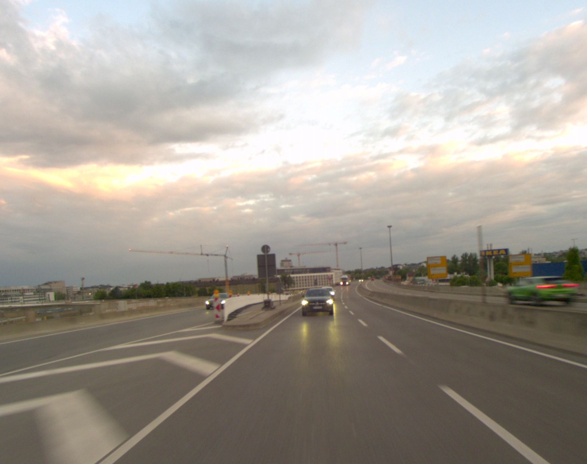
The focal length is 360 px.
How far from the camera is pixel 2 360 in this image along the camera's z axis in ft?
33.2

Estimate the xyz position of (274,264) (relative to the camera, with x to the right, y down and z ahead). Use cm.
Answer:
(-116, 222, 2412)

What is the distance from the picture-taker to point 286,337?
12.4 meters

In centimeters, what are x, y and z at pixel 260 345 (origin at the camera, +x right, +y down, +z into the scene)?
(-99, 345, 1071)

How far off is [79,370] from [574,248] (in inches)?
3561

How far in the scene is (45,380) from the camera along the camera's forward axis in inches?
293

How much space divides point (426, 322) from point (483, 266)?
487cm

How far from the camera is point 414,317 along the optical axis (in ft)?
62.8

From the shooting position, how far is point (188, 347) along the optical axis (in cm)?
1109

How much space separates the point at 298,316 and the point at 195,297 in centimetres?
2701

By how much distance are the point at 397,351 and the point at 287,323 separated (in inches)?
329

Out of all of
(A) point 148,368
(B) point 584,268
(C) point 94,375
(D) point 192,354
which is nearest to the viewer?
(C) point 94,375

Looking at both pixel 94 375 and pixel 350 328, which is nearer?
pixel 94 375

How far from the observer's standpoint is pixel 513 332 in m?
10.2

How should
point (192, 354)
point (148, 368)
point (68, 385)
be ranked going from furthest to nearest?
1. point (192, 354)
2. point (148, 368)
3. point (68, 385)

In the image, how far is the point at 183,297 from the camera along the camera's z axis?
41.2 metres

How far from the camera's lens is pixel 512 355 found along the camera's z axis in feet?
26.3

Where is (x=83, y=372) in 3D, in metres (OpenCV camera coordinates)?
(-4.63, 3.12, 7.96)

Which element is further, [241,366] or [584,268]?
[584,268]

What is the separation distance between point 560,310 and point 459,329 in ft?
21.5

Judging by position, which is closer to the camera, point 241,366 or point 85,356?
point 241,366

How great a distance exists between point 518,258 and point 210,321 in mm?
52124

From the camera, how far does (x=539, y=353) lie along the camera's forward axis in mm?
7774
